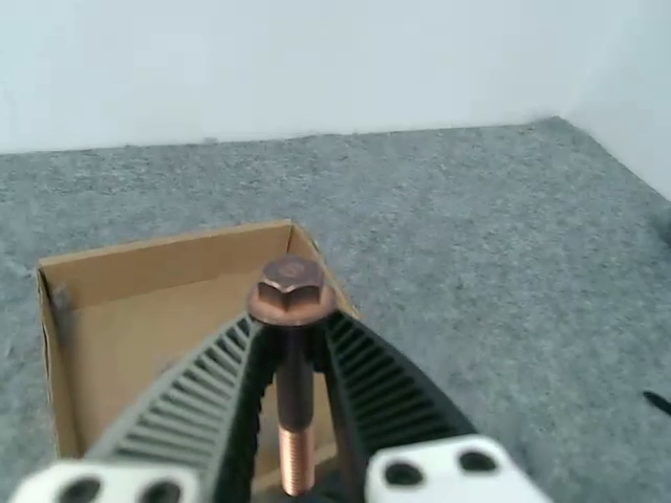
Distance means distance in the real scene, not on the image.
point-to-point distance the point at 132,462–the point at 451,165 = 570 mm
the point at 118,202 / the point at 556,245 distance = 455 mm
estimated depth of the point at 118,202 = 447 mm
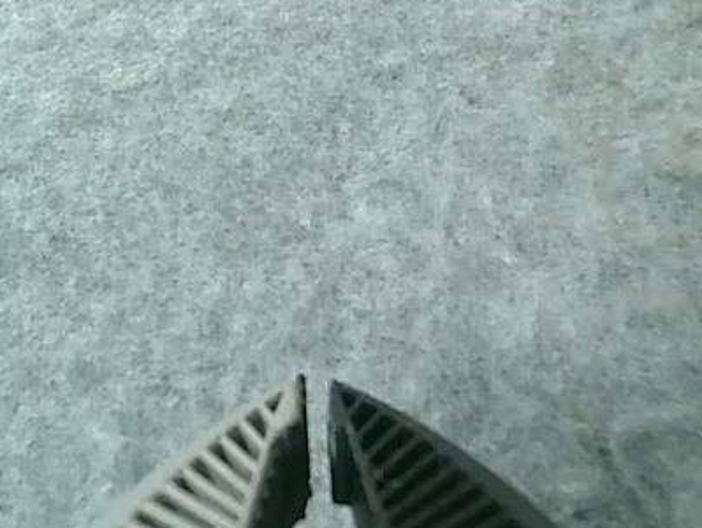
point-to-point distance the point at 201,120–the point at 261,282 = 55 mm
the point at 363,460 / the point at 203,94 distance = 161 mm
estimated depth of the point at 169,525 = 92 mm
